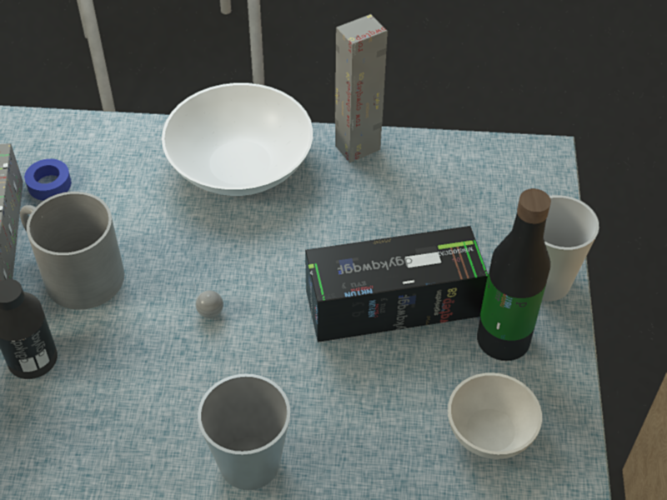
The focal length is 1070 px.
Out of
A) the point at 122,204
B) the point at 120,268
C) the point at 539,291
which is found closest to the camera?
the point at 539,291

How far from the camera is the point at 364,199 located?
4.347ft

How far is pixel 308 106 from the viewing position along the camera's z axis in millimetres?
2744

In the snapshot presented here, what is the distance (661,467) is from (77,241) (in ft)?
3.594

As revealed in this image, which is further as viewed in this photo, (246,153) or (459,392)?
(246,153)

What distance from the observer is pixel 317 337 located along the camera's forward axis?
3.881 ft

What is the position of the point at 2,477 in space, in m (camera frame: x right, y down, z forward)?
(-0.334, 0.231, 1.081)

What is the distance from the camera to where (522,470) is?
42.93 inches

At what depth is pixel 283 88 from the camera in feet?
9.139

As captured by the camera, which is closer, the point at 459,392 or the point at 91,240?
the point at 459,392

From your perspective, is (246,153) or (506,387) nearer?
(506,387)

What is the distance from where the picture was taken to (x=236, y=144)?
1.379 m

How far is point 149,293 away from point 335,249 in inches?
8.93

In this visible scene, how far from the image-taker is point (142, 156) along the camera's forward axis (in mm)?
1370

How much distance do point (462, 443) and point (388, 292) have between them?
0.178m

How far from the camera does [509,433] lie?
1.113 m

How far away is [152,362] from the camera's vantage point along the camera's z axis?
1.171 metres

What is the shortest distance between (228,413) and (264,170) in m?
0.383

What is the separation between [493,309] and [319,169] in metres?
0.344

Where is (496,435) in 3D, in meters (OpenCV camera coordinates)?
(0.169, 0.193, 1.111)

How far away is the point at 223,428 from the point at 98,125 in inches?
20.21

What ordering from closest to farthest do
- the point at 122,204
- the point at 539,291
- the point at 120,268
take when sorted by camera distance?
the point at 539,291 → the point at 120,268 → the point at 122,204

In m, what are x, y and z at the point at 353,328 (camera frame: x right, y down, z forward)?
(0.022, 0.087, 1.181)
